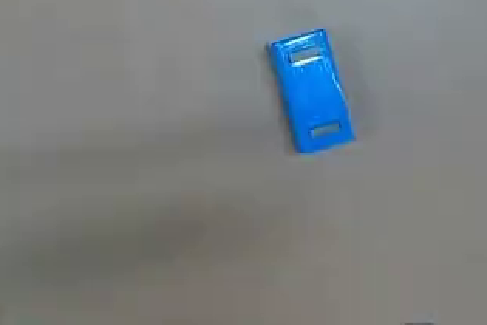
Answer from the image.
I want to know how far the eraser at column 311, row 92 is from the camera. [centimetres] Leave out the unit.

55.0

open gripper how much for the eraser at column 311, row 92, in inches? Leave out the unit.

2.2

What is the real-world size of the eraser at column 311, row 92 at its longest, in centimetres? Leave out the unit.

10.8

